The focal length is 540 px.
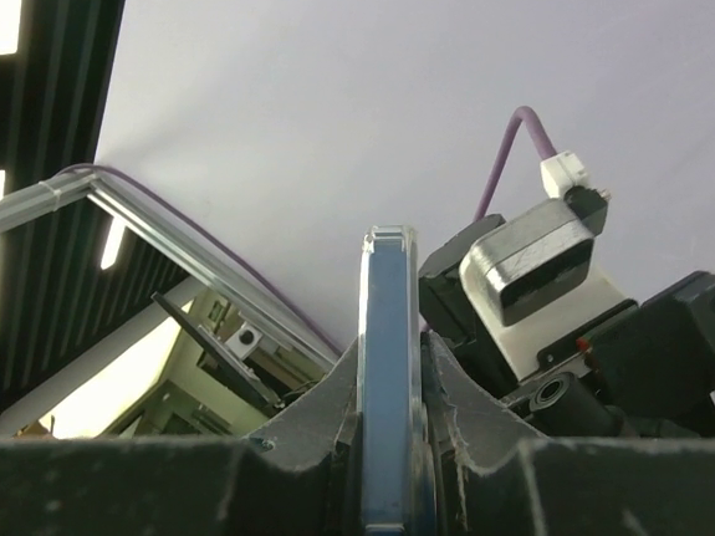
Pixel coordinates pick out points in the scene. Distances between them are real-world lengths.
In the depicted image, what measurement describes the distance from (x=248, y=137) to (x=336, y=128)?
0.13m

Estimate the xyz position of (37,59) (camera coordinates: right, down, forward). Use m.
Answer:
(-1.259, -0.827, 2.257)

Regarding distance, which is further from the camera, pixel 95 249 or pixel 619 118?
pixel 95 249

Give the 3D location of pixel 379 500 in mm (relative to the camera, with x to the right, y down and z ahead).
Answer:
(3, 35, 79)

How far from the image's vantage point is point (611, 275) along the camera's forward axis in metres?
0.61

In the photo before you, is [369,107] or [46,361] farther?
[46,361]

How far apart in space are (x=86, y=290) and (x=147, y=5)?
133.88 inches

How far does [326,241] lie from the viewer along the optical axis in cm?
76.0

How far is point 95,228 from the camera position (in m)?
3.39

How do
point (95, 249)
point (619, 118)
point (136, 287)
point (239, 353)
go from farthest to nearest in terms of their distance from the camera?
point (136, 287)
point (95, 249)
point (239, 353)
point (619, 118)

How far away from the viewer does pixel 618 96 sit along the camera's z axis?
51.6cm

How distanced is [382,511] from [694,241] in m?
0.60

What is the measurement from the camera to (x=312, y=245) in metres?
0.77

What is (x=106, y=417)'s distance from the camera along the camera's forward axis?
4.05 m

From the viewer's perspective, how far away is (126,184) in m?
0.87

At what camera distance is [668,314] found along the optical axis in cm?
20.2

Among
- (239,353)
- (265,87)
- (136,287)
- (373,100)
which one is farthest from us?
(136,287)

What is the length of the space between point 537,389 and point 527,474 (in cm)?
17.8

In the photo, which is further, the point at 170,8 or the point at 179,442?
the point at 170,8

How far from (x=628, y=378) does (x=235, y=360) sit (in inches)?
25.87

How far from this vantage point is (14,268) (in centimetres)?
302.7

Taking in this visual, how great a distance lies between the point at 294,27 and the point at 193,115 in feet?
0.67

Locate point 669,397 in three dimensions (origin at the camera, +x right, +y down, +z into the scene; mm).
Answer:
(125, 52, 203)
